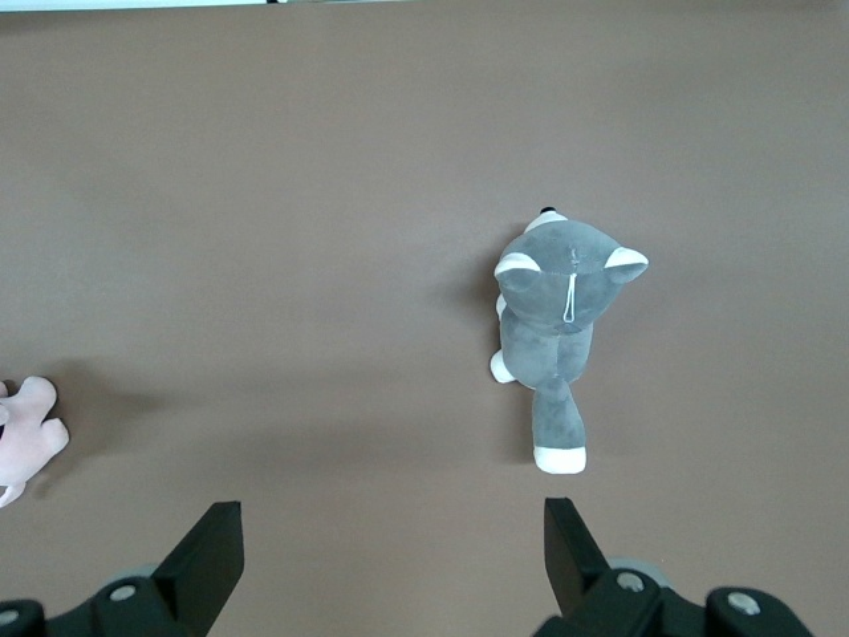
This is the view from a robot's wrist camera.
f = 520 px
<question>Before grasping the grey-and-white plush near x=561, y=272, what lateral and vertical alignment move is needed?
(A) left by 13 cm / down by 7 cm
(B) left by 13 cm / up by 7 cm
(C) right by 13 cm / down by 7 cm
(D) right by 13 cm / up by 7 cm</question>
<answer>D</answer>
<question>How far forward until the jaws are level with the grey-and-white plush near x=561, y=272?
(A) 31 cm
(B) 46 cm</question>
<answer>A</answer>
